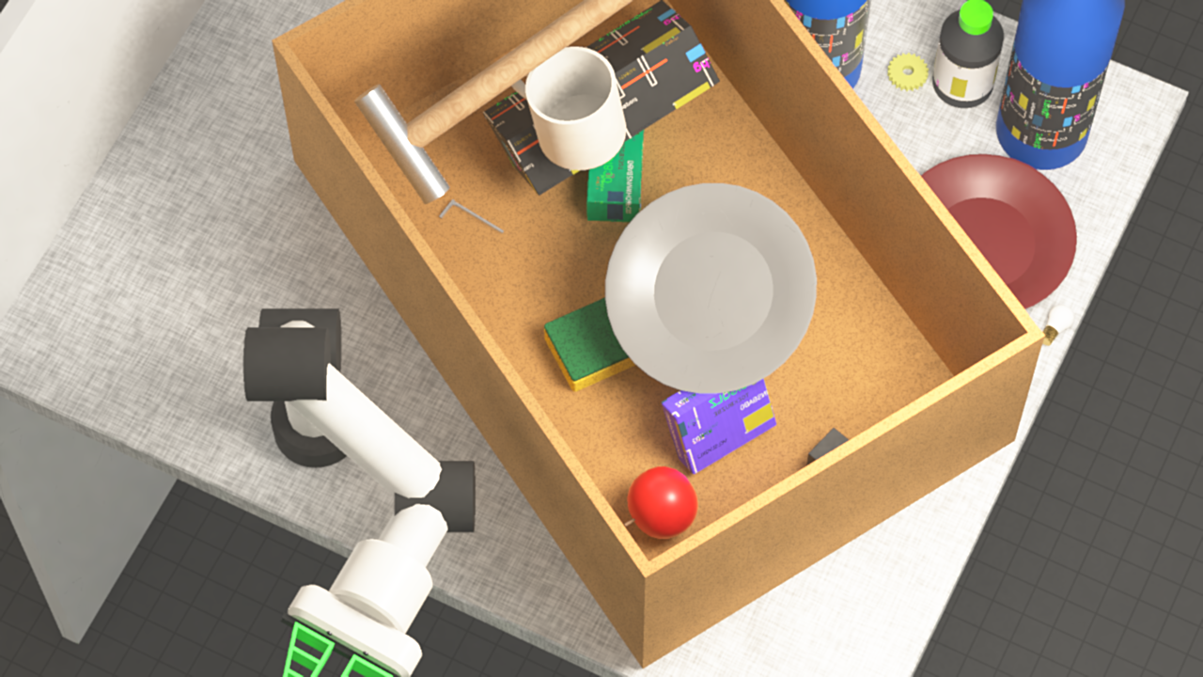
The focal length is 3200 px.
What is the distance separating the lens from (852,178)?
287.5 centimetres

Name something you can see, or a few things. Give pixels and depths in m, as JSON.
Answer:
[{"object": "gear", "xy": [905, 79], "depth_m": 3.037}, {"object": "hex key", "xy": [471, 213], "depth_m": 2.978}]

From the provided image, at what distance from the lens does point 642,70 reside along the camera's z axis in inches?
114.95

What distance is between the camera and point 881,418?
9.483ft

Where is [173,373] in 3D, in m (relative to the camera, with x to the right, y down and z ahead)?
(-0.389, 0.032, 2.915)

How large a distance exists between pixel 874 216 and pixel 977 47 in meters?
0.200

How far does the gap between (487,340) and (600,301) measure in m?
0.247

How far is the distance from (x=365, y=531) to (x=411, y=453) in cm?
20.4

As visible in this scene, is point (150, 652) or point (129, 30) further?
point (150, 652)

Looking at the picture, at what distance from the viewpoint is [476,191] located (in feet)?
9.815

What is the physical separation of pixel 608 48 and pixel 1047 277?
455 millimetres

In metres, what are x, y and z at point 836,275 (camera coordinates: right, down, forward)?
(0.217, -0.058, 2.953)

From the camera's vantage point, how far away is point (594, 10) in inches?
111.11

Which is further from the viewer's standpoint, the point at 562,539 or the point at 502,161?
the point at 502,161

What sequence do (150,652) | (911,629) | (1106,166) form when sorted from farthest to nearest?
(150,652), (1106,166), (911,629)

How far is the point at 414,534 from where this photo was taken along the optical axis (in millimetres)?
2665

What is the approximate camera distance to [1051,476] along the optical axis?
11.895 ft

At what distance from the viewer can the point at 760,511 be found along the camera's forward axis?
262.8 centimetres
